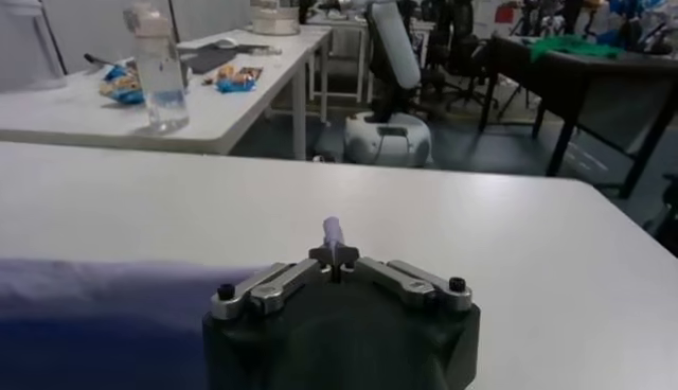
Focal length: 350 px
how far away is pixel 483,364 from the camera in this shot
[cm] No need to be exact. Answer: 27
